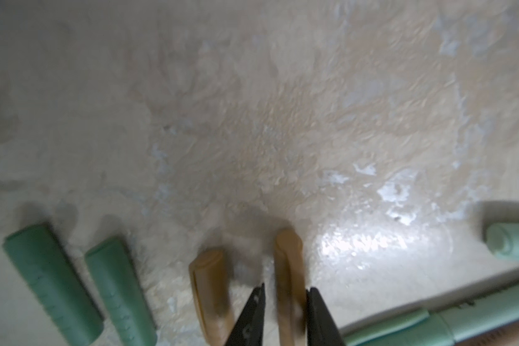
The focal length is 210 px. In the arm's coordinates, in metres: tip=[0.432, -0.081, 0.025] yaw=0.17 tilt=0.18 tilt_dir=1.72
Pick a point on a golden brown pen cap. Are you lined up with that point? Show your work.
Golden brown pen cap: at (288, 256)
Spot straight below the gripper: (283, 302)
Gap right in the image ≈ 0.002 m
Gap up in the image ≈ 0.023 m
Image right, in the arm's axes = (cos(yaw), sin(yaw)) = (cos(0.17), sin(0.17)) = (0.986, 0.169)
Image up, in the arm's axes = (-sin(yaw), cos(yaw)) = (-0.169, 0.986)
Move = gap right × image right + gap up × image up = 0.002 × (0.986, 0.169) + 0.023 × (-0.169, 0.986) = (-0.002, 0.023) m
Target = tip + move = (0.432, -0.081) + (-0.002, 0.023) = (0.430, -0.058) m
Distance to move = √((-0.002)² + 0.023²) = 0.023 m
Lined up (within 0.02 m)? 0.023 ≥ 0.02, so no
